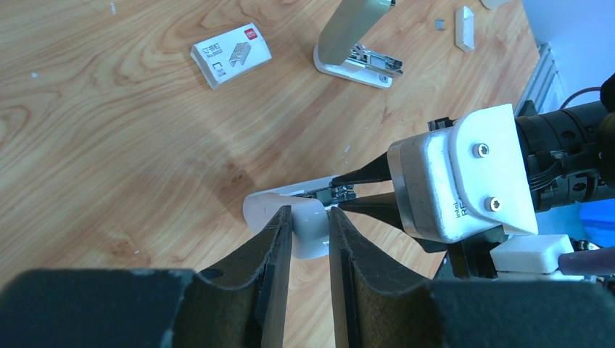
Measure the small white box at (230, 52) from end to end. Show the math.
Physical size ≈ 5.5 cm
Edges: (200, 69), (262, 36)
Size in the image = √((262 - 200)² + (69 - 36)²) = 70 px
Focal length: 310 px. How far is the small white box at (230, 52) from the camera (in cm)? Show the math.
Distance = focal length × physical size / size in the image = 310 × 5.5 / 70 = 24.4 cm
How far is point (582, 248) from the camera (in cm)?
67.6
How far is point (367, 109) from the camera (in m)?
0.34
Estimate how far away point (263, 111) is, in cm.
26.6
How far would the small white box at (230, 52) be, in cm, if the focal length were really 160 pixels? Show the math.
Distance = focal length × physical size / size in the image = 160 × 5.5 / 70 = 12.6 cm
